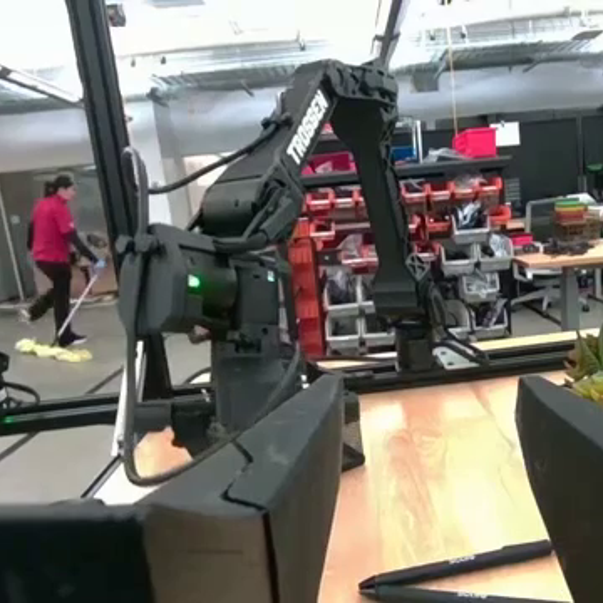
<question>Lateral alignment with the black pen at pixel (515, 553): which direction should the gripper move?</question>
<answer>right</answer>
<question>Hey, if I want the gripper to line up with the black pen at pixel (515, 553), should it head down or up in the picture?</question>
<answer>down</answer>
